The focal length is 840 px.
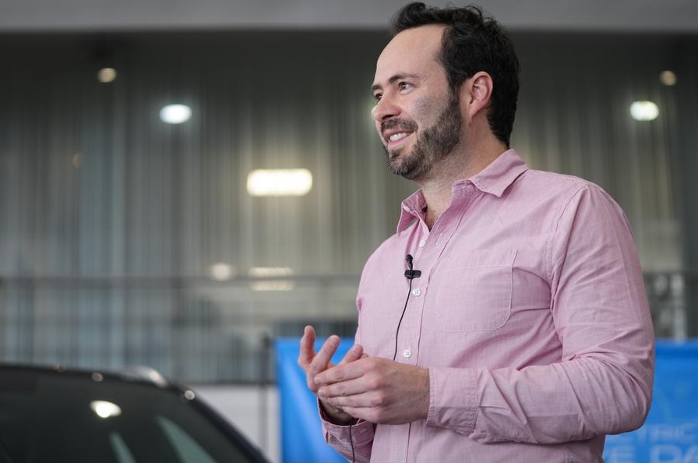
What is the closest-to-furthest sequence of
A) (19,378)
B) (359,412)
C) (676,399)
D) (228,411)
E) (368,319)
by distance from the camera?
(359,412), (368,319), (19,378), (676,399), (228,411)

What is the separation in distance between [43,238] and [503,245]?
827 centimetres

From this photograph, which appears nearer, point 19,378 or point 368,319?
point 368,319

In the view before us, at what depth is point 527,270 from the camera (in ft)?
4.09

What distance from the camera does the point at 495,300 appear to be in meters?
1.24

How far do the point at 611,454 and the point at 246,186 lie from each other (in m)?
6.62

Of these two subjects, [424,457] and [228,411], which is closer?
[424,457]

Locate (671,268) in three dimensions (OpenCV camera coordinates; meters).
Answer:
(3.44, 0.40, 9.00)

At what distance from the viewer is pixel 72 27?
8062 millimetres

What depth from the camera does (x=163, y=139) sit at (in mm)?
8969

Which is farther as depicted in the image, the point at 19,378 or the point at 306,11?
the point at 306,11

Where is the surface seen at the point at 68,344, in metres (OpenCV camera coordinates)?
(-2.91, 1.17, 8.73)

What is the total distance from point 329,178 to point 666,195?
3.66m

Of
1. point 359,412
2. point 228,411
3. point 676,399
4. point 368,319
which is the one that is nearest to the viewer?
point 359,412

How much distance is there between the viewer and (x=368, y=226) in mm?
8945

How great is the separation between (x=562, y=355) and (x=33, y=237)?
27.4 ft

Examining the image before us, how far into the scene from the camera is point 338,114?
9.11 metres

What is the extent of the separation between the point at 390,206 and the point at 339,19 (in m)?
2.13

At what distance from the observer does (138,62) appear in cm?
898

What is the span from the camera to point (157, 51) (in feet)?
29.5

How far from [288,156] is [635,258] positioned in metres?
7.85

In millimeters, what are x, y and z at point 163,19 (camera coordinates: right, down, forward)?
(-1718, -1971, 7816)

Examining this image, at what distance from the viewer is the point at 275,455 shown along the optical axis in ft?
22.0
